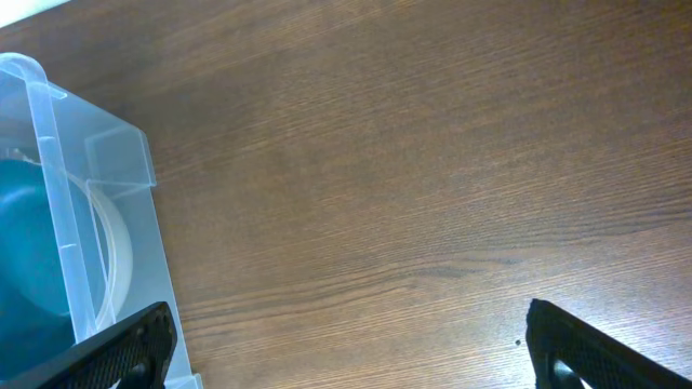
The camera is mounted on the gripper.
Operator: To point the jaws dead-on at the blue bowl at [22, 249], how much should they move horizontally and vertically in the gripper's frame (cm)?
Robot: 34.5 centimeters to the left, 13.8 centimeters down
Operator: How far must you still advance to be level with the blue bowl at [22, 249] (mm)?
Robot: about 239 millimeters
